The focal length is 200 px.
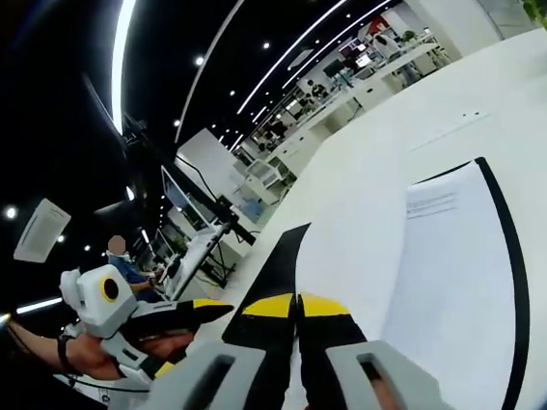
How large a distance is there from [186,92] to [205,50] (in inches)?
42.09

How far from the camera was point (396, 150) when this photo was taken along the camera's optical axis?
38.5 centimetres

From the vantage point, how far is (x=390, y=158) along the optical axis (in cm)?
38.4

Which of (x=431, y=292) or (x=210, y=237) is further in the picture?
(x=210, y=237)

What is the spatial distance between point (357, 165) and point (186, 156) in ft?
15.26

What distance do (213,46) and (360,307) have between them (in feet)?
10.82

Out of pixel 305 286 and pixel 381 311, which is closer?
pixel 381 311

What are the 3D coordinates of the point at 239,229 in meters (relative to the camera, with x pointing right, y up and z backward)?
(-0.125, -0.089, -0.745)

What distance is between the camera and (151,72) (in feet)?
7.20

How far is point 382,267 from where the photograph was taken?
20.4cm

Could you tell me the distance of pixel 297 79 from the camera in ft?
17.34

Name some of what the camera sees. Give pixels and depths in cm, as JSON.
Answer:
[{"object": "white page", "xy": [362, 251], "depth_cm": 25.4}]

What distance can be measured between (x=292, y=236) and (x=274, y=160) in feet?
9.91

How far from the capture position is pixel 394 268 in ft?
0.62

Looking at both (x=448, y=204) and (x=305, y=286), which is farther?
(x=305, y=286)

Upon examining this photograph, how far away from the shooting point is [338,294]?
23.0 centimetres

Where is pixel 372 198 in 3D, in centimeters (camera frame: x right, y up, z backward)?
(17.8, 1.3, -33.7)

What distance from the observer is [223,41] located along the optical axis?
2.67 metres
